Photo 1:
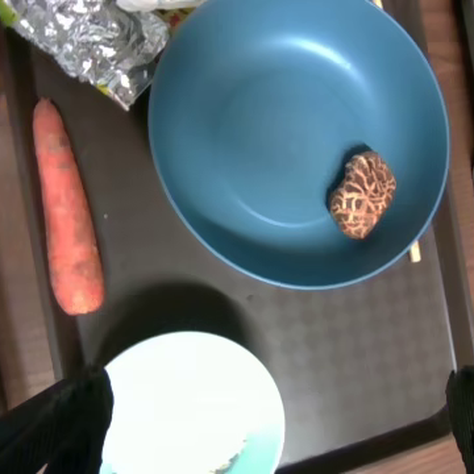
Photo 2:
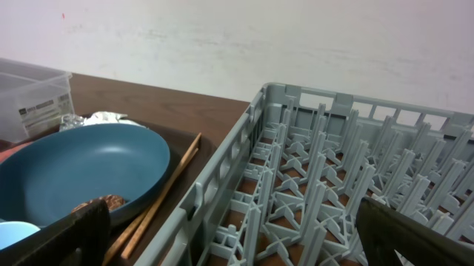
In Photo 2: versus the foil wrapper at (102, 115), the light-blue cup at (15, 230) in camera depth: closer
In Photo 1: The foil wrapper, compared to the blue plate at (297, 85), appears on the left side in the image.
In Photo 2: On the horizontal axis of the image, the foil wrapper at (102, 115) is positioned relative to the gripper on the left.
